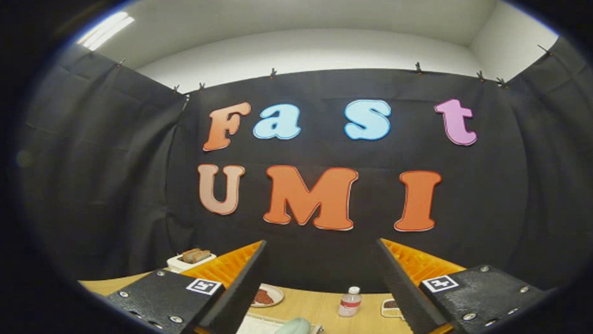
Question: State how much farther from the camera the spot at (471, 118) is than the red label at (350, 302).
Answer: around 15.4 cm

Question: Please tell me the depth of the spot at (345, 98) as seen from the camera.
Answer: around 87.1 cm

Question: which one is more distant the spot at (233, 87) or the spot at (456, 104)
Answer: the spot at (233, 87)

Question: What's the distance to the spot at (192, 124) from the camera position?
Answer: around 117.9 cm

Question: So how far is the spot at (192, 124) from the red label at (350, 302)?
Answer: around 132.2 cm

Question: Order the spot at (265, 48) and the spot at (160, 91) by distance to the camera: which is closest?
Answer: the spot at (160, 91)

